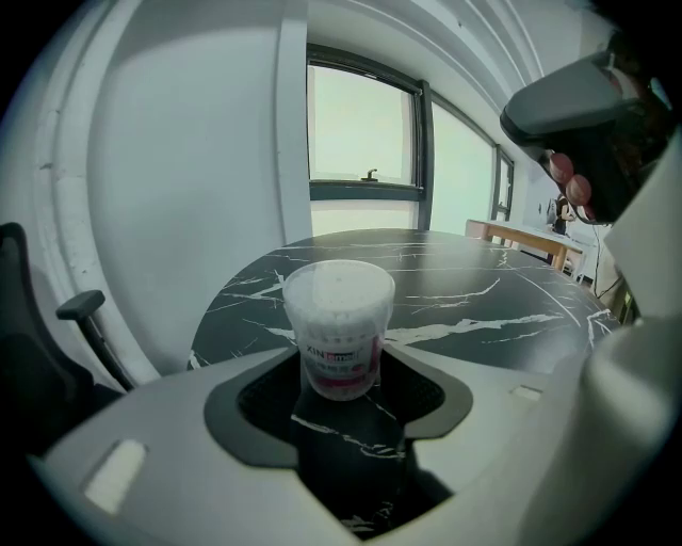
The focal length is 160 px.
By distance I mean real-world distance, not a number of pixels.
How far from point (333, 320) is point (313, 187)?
0.81 meters

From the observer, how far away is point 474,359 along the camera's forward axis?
98mm

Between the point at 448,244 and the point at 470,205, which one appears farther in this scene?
the point at 470,205

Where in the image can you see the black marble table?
(480,289)

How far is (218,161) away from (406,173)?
1133 mm

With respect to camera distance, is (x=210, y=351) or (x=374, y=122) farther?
(x=374, y=122)

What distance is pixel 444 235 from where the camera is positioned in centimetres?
53.6

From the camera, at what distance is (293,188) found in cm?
45.5

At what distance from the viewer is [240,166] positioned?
37.2 centimetres

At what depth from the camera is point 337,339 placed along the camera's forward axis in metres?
0.08

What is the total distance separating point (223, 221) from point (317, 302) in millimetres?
490

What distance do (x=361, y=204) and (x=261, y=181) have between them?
2.102ft

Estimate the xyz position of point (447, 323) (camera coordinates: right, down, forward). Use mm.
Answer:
(108, 56, 141)

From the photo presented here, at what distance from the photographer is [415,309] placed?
166mm

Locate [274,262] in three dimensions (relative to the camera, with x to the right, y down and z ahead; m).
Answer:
(-0.138, -0.013, 0.321)

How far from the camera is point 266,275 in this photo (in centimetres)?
26.3

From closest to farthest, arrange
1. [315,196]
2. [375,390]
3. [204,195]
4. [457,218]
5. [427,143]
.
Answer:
1. [375,390]
2. [204,195]
3. [315,196]
4. [427,143]
5. [457,218]

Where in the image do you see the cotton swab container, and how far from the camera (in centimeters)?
[339, 325], 7.4 centimeters

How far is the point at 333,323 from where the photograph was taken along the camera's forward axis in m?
0.07
